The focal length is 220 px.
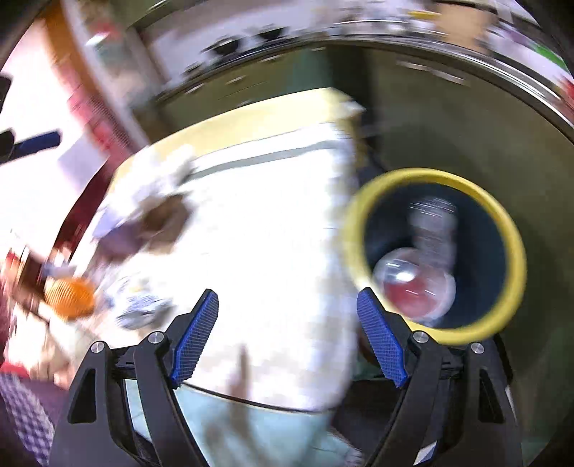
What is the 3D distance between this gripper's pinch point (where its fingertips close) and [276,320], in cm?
3.7

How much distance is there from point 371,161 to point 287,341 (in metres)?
1.380

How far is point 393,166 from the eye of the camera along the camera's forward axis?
1050 mm

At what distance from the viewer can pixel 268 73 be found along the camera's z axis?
1.396m

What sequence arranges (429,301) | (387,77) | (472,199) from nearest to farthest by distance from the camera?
(472,199)
(429,301)
(387,77)

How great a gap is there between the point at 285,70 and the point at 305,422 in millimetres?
1935

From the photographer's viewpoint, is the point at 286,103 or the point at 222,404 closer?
the point at 222,404

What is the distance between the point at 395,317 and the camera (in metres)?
0.086

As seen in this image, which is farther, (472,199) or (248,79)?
(248,79)

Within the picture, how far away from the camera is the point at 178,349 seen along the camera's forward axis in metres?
0.068

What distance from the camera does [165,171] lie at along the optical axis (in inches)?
11.36

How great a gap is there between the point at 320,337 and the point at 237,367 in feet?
0.215

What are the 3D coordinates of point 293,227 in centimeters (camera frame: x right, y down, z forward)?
(0.9, -0.9, 20.4)

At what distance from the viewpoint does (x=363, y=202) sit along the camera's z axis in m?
0.255

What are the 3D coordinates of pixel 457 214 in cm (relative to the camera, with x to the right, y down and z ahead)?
(25.4, -3.3, 25.1)

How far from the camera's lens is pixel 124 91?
923mm

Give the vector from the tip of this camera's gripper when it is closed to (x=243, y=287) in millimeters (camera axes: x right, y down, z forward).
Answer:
(-36, 6, 53)

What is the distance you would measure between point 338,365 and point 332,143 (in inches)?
10.08

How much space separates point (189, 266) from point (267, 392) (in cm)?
14.7

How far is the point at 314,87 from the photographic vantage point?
154.0cm

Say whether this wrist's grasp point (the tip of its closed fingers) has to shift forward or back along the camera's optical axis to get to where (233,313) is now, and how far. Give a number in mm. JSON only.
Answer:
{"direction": "forward", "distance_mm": 40}

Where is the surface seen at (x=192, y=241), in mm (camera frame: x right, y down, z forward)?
(-104, 5, 235)

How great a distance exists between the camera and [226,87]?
1.418 m

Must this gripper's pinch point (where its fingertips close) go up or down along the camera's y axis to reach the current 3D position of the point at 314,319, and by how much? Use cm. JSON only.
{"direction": "down", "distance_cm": 2.1}

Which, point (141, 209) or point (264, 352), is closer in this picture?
point (264, 352)

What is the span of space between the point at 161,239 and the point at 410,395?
0.273 metres

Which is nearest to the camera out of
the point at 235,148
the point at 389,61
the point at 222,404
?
the point at 222,404
